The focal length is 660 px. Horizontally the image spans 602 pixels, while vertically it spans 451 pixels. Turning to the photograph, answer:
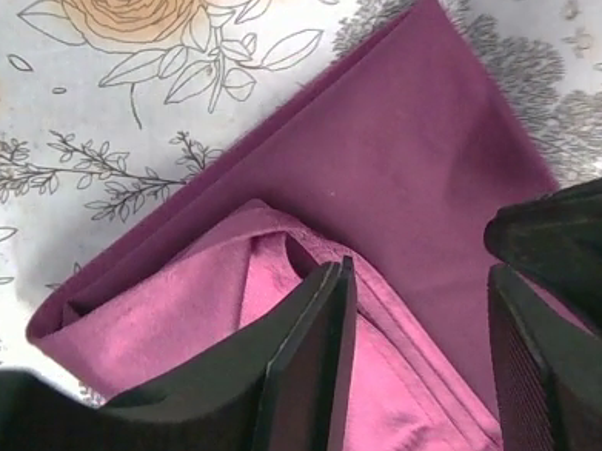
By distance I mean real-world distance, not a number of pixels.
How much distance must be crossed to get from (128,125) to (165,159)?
0.014m

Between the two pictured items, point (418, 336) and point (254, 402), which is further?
point (418, 336)

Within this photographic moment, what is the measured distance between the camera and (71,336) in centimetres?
19.9

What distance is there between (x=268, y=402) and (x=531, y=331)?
0.137ft

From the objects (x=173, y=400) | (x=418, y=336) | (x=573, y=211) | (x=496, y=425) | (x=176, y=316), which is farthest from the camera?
(x=496, y=425)

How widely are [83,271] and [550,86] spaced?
16.6 centimetres

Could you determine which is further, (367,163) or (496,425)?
(496,425)

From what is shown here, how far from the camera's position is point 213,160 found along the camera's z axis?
0.207m

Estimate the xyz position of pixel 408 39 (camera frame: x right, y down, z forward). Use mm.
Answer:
(34, -59, 205)

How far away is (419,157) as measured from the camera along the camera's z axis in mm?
223

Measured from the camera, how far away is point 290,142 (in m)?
0.209

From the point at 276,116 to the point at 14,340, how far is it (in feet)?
0.328

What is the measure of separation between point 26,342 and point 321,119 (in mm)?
108

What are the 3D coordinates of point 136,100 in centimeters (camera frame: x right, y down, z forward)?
(-4.5, -3.5, 19.4)

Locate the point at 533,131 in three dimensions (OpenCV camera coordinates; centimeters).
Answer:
(8.6, -3.5, 23.3)

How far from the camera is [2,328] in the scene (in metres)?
0.210

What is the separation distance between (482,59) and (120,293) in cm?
13.7

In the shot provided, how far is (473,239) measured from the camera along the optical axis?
23.9 centimetres

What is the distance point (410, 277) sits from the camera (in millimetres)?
240

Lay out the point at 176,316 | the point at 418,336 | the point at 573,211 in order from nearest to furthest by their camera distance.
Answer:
the point at 573,211
the point at 176,316
the point at 418,336

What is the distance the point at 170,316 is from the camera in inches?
7.89

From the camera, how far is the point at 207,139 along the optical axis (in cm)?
20.4

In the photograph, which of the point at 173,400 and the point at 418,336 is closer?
the point at 173,400
